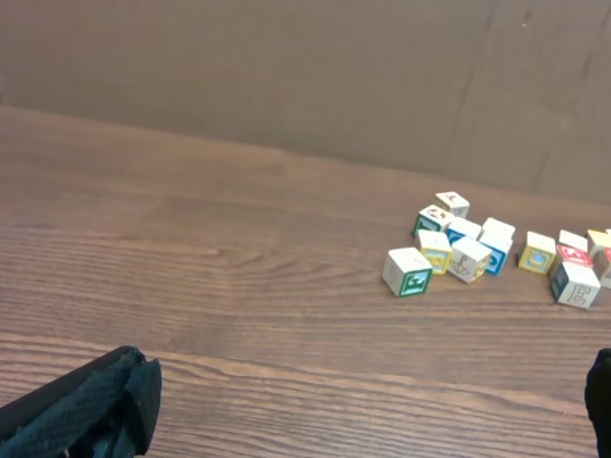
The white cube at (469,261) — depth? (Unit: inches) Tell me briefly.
That's 16.0 inches.
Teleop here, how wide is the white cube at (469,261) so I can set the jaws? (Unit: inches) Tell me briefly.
About 1.4 inches.
